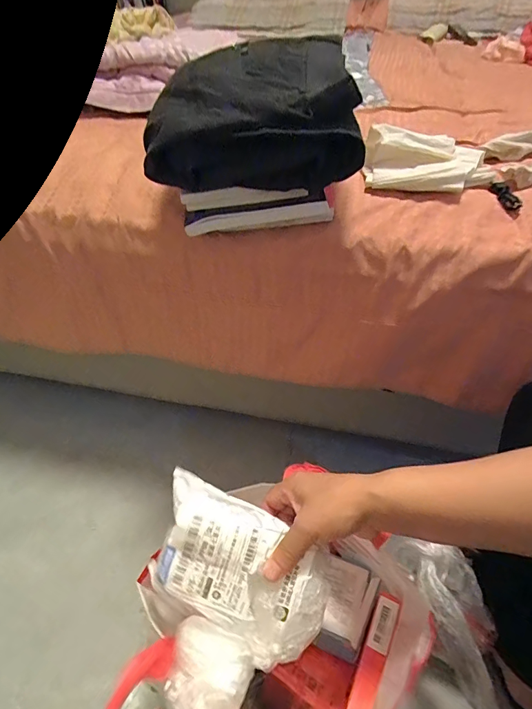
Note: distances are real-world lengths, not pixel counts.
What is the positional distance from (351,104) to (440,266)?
0.20 metres

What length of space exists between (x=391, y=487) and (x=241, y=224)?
33.2 cm

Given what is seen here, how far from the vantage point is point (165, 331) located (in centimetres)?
61.1

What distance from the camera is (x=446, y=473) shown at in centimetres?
31.2

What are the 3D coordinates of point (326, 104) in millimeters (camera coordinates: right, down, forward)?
(60, -248, 386)

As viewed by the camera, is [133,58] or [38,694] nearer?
[38,694]

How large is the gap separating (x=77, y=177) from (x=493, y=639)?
850mm

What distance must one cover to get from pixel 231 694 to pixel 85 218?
542mm

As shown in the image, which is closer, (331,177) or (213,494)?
(213,494)

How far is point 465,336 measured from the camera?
1.608ft

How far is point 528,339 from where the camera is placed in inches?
18.49

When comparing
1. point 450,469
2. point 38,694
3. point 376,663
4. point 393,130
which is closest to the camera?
point 450,469

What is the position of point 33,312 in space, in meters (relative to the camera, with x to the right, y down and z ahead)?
(-0.379, -0.069, 0.637)

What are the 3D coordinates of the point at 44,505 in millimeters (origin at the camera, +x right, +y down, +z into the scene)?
(-421, 288, 742)

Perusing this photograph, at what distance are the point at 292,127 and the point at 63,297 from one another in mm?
431

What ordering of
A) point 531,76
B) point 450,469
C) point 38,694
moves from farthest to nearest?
point 531,76 → point 38,694 → point 450,469

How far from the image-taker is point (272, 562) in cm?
33.5

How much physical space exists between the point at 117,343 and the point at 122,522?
1.063 ft

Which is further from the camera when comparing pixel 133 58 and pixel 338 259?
pixel 133 58

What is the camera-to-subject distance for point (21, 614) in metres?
0.62

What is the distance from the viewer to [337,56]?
468mm

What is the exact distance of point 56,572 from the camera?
0.66 metres

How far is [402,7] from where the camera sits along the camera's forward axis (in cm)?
207.6
